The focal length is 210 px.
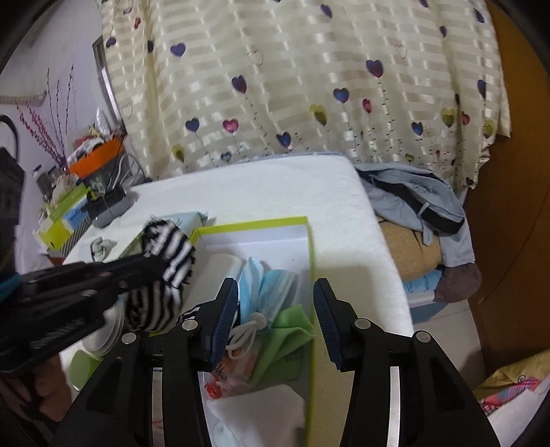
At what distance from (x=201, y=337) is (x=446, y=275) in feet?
2.07

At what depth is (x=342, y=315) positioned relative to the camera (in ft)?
0.27

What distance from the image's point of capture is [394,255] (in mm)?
436

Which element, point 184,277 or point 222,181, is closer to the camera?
point 184,277

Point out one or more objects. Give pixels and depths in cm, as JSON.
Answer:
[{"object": "masks", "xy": [268, 289], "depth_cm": 17.6}, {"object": "green cloth", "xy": [289, 334], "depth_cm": 14.0}, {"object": "white cloth", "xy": [261, 409], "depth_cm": 9.3}, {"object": "striped sock", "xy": [180, 260], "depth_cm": 14.3}]

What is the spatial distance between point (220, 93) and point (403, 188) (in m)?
0.60

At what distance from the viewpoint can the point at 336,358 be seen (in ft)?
0.23

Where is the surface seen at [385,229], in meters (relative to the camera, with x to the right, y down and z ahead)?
(0.276, -0.002, 0.472)

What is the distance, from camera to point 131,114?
0.48m

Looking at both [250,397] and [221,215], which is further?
[221,215]

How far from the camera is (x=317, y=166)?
0.41 meters

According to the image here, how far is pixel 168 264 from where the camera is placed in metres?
0.14

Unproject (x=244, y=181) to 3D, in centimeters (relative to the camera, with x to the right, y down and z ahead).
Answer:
(-5.9, -10.2, 42.7)

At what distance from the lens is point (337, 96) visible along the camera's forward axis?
0.49 m

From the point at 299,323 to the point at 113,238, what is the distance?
1.534 ft

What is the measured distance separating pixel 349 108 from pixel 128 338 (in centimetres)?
66.4

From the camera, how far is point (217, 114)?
22.84 inches

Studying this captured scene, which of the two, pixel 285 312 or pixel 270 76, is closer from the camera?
pixel 285 312
